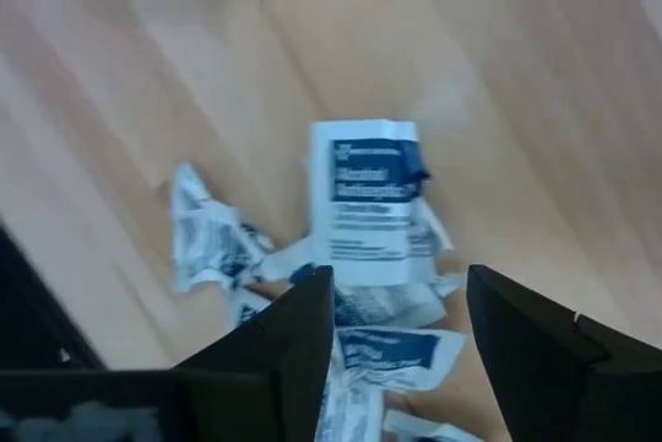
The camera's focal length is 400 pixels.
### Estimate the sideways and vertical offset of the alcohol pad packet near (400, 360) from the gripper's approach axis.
left by 0.1 cm; down by 4.2 cm

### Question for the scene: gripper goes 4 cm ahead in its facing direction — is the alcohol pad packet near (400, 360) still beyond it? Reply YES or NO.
NO

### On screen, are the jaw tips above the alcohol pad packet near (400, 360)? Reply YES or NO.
YES

